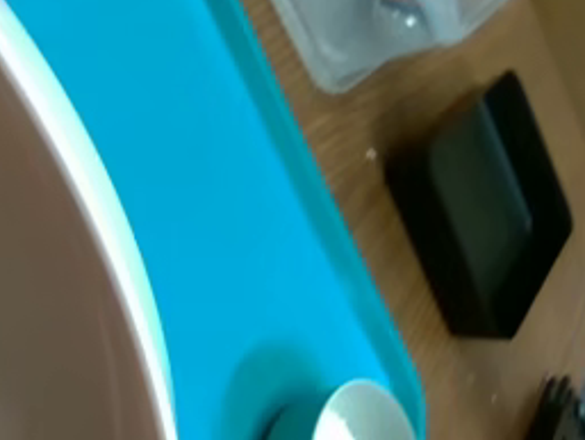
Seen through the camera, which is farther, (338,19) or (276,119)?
(338,19)

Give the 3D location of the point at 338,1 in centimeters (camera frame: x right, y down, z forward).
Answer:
(3.5, -18.0, 62.5)

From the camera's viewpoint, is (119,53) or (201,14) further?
(201,14)

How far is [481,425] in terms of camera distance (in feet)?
2.214

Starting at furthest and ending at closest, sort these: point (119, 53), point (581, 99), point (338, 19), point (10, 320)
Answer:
1. point (581, 99)
2. point (338, 19)
3. point (119, 53)
4. point (10, 320)

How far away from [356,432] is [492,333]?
7.91 inches

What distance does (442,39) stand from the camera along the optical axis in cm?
53.4

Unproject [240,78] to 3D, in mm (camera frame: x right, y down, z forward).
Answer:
(-37, -97, 510)

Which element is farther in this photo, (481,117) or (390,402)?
(481,117)

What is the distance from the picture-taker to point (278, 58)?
0.556m

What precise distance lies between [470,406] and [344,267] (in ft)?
0.688

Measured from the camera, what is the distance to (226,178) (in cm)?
47.6

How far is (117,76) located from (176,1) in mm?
86

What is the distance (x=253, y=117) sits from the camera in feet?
1.681

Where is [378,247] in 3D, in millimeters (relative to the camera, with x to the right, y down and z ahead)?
(66, 22, 608)

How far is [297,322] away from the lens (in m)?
0.499

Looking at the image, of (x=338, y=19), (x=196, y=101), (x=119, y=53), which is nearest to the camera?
(x=119, y=53)

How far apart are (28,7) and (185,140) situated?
0.400 ft

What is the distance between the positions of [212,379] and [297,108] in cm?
22.7

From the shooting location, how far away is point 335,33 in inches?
24.26

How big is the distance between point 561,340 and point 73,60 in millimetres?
660

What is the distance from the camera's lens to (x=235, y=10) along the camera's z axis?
0.498 meters

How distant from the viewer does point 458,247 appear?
2.055ft
